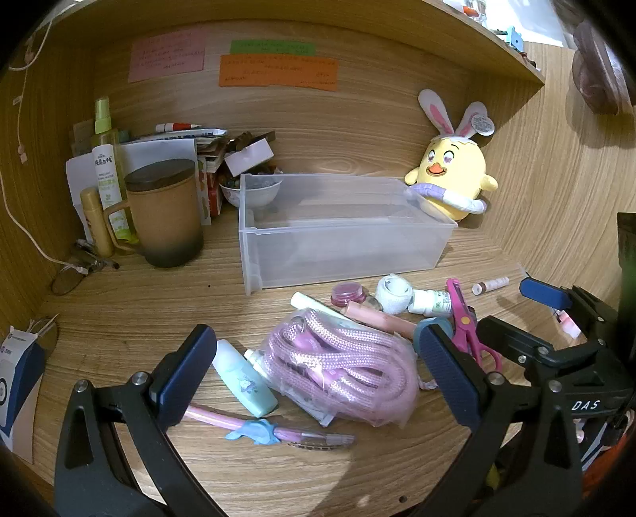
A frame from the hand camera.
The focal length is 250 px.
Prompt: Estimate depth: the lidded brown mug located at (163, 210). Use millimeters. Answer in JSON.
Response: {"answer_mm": 218}

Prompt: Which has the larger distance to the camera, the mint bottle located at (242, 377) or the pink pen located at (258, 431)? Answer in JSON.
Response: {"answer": "mint bottle"}

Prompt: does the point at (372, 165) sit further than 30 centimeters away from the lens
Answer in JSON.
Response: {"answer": true}

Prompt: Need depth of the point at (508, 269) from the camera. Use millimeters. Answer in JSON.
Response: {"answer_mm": 336}

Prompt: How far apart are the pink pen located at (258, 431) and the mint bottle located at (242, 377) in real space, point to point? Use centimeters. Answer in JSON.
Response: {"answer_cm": 4.3}

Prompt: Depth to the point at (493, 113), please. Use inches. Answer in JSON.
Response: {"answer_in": 13.6}

